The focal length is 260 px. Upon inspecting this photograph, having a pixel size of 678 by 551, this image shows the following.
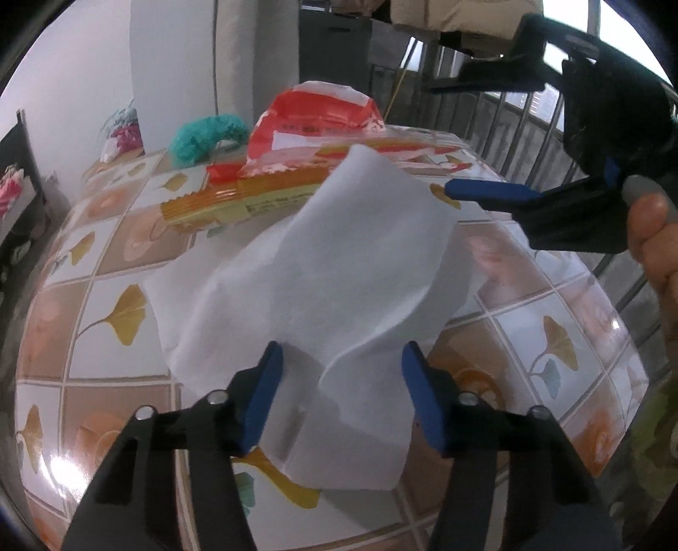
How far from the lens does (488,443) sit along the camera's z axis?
0.169 ft

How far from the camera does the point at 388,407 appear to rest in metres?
0.113

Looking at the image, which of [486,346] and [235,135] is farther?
[235,135]

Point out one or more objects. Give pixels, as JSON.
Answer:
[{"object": "glossy tiled cloth", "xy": [106, 271]}, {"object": "white pillar", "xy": [178, 64]}]

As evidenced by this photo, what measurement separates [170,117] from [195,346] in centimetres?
88.1

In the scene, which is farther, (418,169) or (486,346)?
(418,169)

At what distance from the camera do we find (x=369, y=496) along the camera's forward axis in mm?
87

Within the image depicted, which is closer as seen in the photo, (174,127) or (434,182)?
(434,182)

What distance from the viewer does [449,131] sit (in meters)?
1.170

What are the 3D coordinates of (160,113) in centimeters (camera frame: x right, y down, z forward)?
(-58.3, -56.0, 56.5)

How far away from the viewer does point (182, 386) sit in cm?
11.2

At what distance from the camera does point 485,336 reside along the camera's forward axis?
0.482 ft

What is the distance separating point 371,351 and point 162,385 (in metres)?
0.114

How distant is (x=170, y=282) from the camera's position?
0.153 metres

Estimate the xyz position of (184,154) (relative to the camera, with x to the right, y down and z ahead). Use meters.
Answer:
(-0.194, -0.165, 0.259)

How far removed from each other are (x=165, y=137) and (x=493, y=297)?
3.201 ft

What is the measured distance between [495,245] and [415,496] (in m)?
0.213

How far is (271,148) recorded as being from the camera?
0.231 meters
